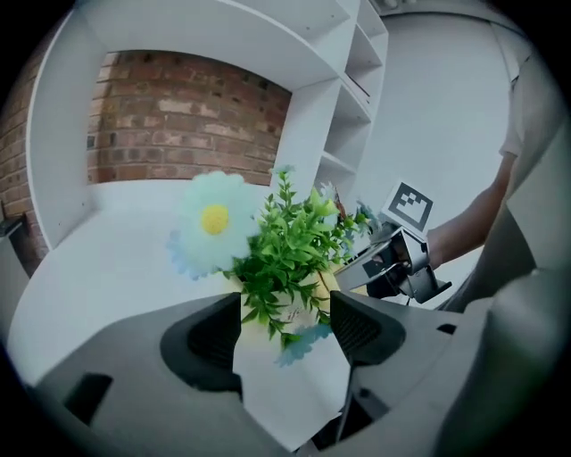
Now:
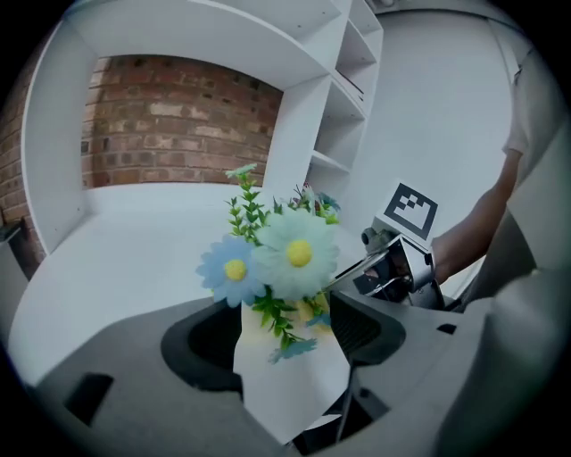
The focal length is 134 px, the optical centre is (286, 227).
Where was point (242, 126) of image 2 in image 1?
[251, 125]
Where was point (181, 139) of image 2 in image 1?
[190, 137]
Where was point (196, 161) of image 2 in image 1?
[205, 158]
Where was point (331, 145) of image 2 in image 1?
[338, 147]
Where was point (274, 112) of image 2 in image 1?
[282, 113]
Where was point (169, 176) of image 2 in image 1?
[177, 173]
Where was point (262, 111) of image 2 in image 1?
[270, 110]
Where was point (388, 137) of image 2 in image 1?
[393, 139]
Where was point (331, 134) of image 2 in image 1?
[337, 135]
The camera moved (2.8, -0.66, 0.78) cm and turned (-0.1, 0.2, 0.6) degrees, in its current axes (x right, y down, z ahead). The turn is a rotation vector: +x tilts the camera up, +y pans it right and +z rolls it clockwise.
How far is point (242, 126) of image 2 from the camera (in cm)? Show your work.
Same point in image 1: (251, 125)
Lens distortion: too large to triangulate
Depth ~ 47.1 cm
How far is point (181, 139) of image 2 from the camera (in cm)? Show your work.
Same point in image 1: (190, 137)
Lens distortion: too large to triangulate
Depth ~ 36.6 cm
